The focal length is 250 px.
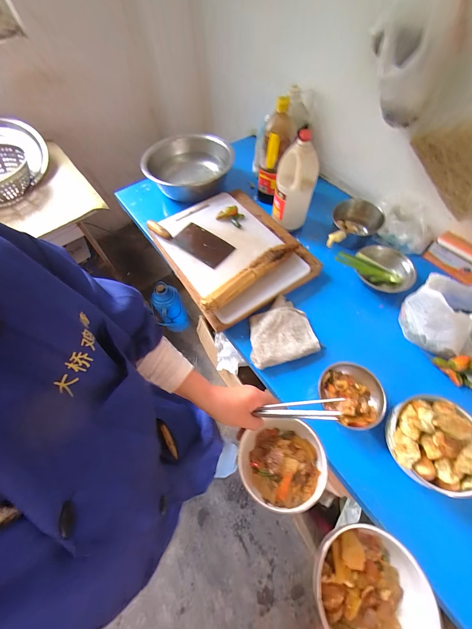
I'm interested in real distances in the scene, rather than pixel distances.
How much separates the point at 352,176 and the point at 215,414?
3.208 ft

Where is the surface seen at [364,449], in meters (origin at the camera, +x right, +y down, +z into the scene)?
(0.300, 0.316, 0.586)

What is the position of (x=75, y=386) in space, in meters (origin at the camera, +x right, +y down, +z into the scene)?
(-0.145, 0.065, 0.226)

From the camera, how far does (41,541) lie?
0.530 feet

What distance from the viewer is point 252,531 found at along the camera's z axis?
1.044m

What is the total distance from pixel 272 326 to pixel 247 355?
10.2 cm

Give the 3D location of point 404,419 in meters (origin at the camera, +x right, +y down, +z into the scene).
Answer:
(0.349, 0.218, 0.517)

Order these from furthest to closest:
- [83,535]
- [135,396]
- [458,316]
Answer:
1. [458,316]
2. [135,396]
3. [83,535]

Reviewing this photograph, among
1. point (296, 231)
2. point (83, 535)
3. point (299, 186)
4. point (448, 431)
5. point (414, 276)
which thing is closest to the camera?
point (83, 535)

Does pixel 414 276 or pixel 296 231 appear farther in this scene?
pixel 296 231

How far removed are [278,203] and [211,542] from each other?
1.338 m

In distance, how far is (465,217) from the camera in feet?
2.190

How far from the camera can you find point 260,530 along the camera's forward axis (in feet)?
3.441

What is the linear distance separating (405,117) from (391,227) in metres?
0.297

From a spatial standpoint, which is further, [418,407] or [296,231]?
[296,231]

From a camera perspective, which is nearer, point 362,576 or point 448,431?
point 362,576

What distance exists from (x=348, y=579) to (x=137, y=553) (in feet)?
1.128

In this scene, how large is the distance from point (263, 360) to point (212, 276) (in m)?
0.296

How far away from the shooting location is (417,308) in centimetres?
63.2

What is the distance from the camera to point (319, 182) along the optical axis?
38.35 inches

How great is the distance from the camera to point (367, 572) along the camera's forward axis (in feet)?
1.248

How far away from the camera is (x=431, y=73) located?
0.566m

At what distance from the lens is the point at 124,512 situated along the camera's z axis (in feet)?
0.736
